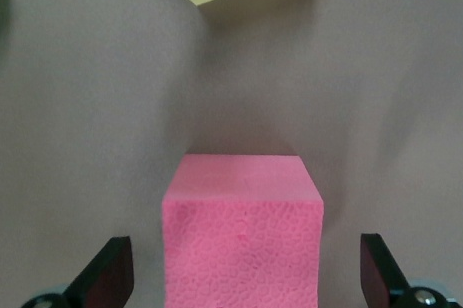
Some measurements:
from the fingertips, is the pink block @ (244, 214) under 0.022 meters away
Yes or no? no
